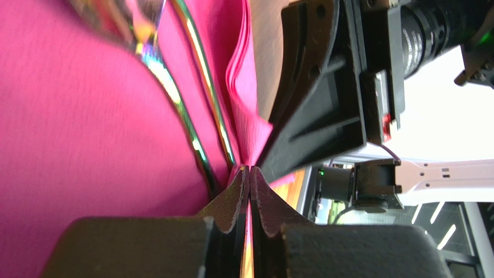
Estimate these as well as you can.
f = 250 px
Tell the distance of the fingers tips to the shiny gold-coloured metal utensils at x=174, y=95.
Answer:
About 7 centimeters.
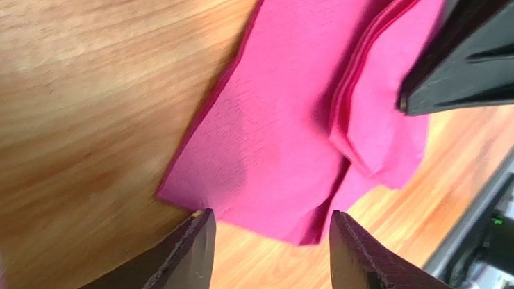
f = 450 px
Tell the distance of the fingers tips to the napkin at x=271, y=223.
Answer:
About 4 centimeters.
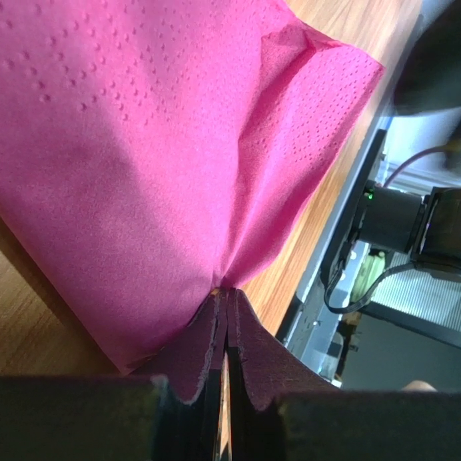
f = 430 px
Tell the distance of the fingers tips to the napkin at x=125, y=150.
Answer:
About 8 centimeters.
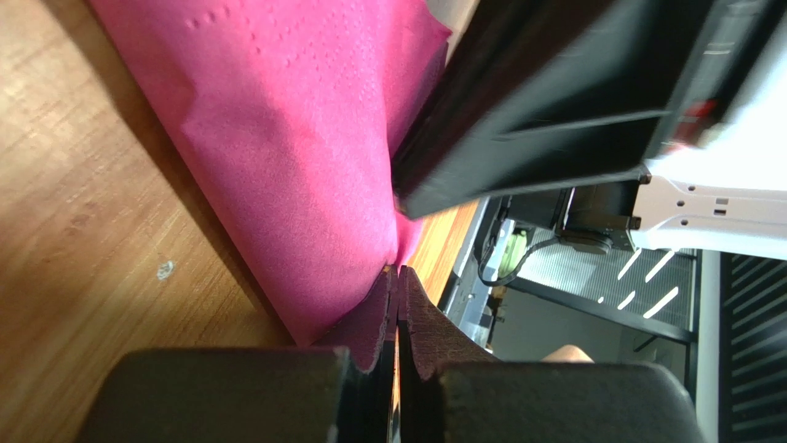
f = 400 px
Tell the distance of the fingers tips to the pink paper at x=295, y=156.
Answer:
About 9 centimeters.
